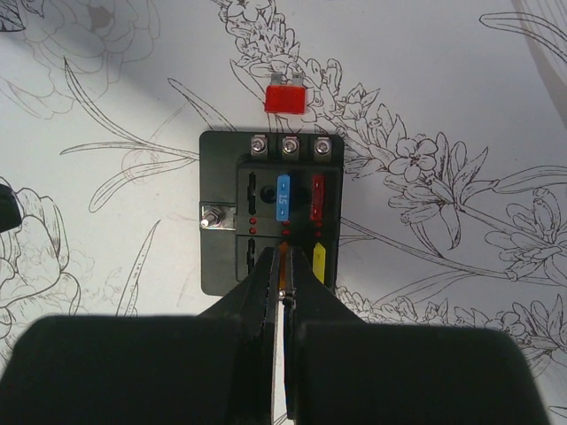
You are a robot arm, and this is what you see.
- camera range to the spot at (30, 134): 18.5cm
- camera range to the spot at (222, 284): 18.3cm
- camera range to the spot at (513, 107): 15.7cm
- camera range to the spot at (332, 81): 16.4cm
